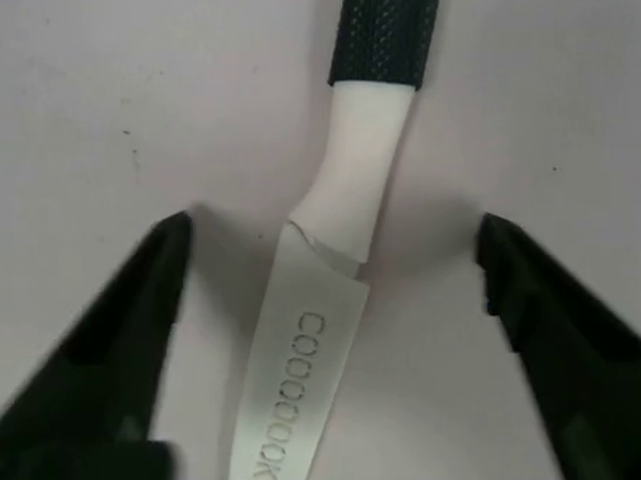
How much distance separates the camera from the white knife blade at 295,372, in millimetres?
It's roughly 125 millimetres from the lens.
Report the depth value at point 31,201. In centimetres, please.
Somewhere near 11.0 centimetres.
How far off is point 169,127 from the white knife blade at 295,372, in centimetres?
I'd say 7.1 centimetres.
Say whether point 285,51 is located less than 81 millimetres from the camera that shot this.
No.
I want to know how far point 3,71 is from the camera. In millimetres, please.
Maybe 102 millimetres.
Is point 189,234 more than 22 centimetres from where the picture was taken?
No.
